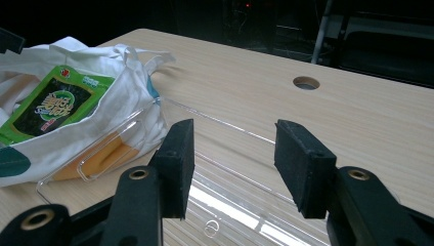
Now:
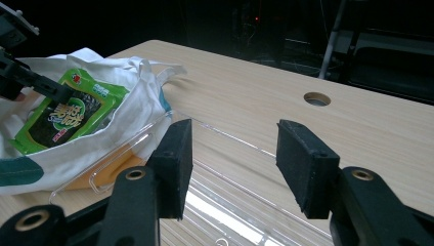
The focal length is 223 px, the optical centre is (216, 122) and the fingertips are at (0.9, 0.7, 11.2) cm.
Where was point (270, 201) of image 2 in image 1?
[261, 183]
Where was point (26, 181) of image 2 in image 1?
[13, 173]
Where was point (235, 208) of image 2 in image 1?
[227, 192]
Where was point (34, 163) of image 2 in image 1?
[19, 153]
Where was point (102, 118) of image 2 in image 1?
[91, 107]
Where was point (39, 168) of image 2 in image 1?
[25, 159]
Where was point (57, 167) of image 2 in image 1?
[44, 157]
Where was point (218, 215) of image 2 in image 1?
[208, 199]
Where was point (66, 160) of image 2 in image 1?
[52, 149]
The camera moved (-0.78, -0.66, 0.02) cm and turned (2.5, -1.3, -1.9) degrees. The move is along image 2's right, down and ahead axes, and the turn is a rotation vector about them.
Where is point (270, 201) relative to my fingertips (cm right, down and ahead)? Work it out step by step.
Same point in image 1: (261, 183)
Lens distortion: small
With the camera's turn undone = (261, 183) rotated by (-2.5, 1.3, 1.9) degrees = (265, 195)
Shift in y = 195 − 201 = -6 px, too small to triangulate
Depth ≈ 26.5 cm
Right of the camera = (x − centre x) × depth ÷ focal length = (270 − 216) × 26.5 ÷ 223 = 6.4 cm
Down from the camera = (y − centre y) × depth ÷ focal length = (201 − 122) × 26.5 ÷ 223 = 9.4 cm
From the fingertips = (right, down, depth) − fingertips = (6.4, 9.4, 26.5) − (0.9, 0.7, 11.2) = (5.5, 8.7, 15.3) cm
Between the fingers? no
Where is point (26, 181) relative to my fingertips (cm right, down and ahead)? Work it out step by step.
Same point in image 1: (13, 173)
Lens distortion: small
With the camera's turn undone = (13, 173) rotated by (-2.5, 1.3, 1.9) degrees = (18, 176)
Shift in x = 18 − 26 = -8 px, too small to triangulate
Depth ≈ 23.6 cm
Right of the camera ≈ -20.4 cm
Down from the camera ≈ 6.3 cm
From the fingertips = (right, down, depth) − fingertips = (-20.4, 6.3, 23.6) − (0.9, 0.7, 11.2) = (-21.3, 5.6, 12.4) cm
Between the fingers? no
